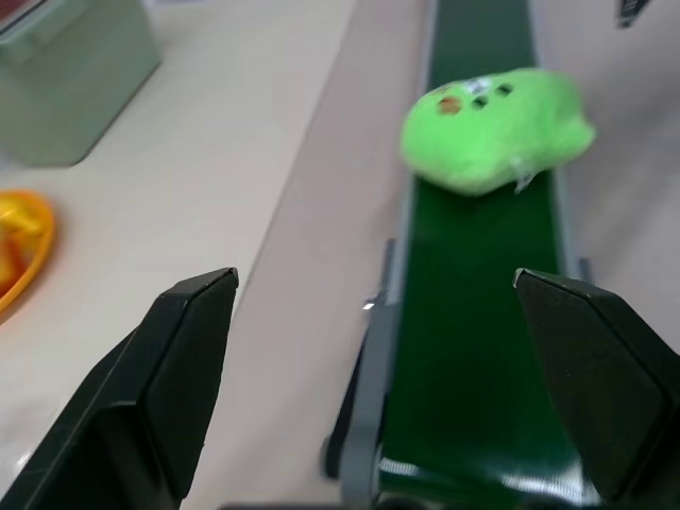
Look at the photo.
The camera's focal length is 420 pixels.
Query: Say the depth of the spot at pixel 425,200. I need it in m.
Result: ~0.244 m.
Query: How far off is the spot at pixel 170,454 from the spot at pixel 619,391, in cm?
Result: ~7.2 cm.
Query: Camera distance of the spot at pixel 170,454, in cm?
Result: ~6.4 cm.
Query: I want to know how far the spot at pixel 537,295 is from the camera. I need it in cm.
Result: ~9.4 cm.
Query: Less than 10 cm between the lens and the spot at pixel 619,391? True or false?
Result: True.
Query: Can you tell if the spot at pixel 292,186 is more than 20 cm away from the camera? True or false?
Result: True.
